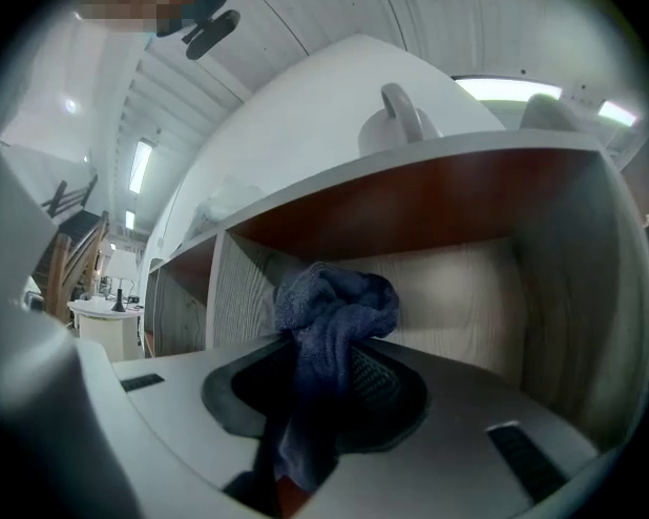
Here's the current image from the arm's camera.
What's the camera depth reading for the spot at 406,307?
154 millimetres.
How far does the spot at 252,287 lie from the point of view of this shot?
127 millimetres.
Depth reading at the spot at 339,241?
140 millimetres.
